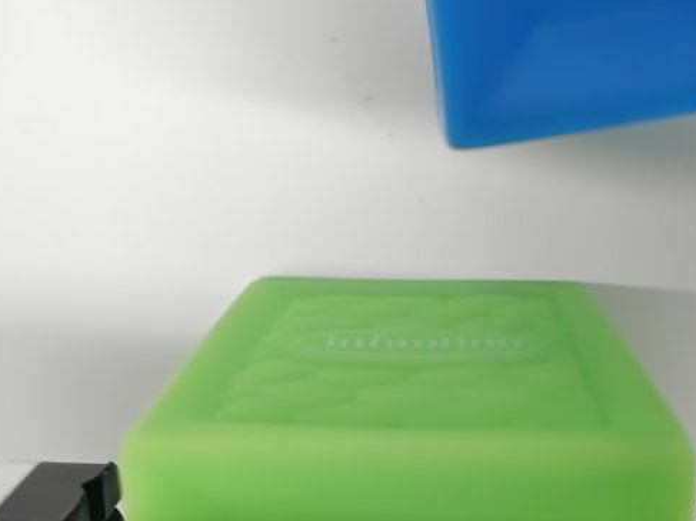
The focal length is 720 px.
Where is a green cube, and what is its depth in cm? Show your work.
Position in the image: (375, 458)
Edge pixels: (123, 457), (690, 457)
Span in pixels = 690 - 123 = 567 px
Actual span: about 5.3 cm
Distance from the camera = focal length * actual span / span in pixels = 720 * 5.3 / 567 = 6.7 cm
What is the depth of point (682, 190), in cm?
11.1
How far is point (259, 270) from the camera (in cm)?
11.5
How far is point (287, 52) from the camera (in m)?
0.106
